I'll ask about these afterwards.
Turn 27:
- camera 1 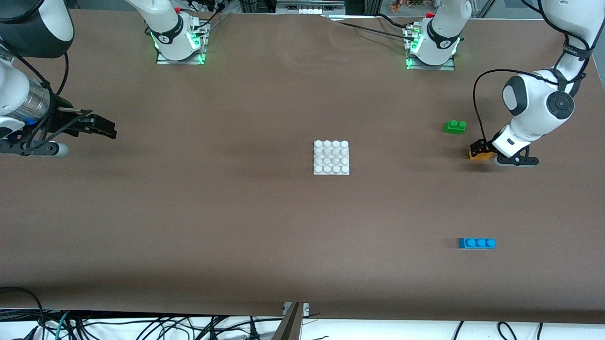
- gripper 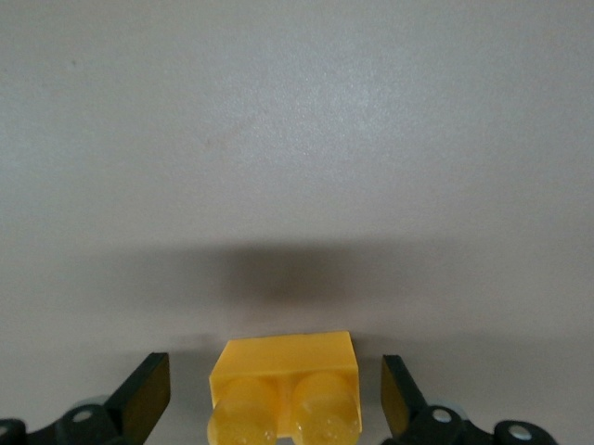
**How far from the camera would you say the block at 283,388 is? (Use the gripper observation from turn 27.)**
Somewhere near 5.7 inches.

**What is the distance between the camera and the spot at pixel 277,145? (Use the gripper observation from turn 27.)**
I'd estimate 6.7 inches.

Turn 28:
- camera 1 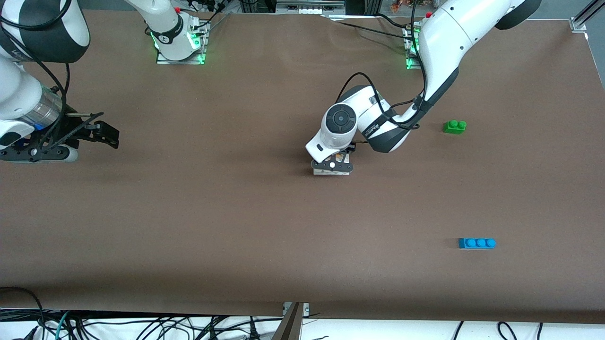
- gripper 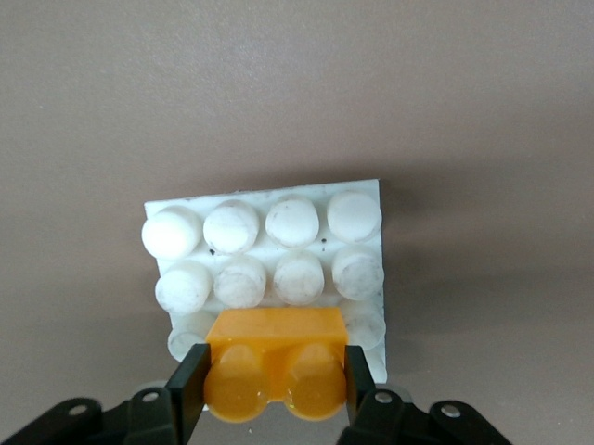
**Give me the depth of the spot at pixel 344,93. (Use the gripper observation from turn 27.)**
Depth: 6.6 inches.

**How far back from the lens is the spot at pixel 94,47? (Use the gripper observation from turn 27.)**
6.6 inches.

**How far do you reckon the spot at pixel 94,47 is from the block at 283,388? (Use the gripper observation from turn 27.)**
Roughly 6.9 inches.

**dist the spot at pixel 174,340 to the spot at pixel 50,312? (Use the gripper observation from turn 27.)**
About 2.6 inches, straight-line.

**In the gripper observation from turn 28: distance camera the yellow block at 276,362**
The yellow block at 276,362 sits about 5.8 inches away.

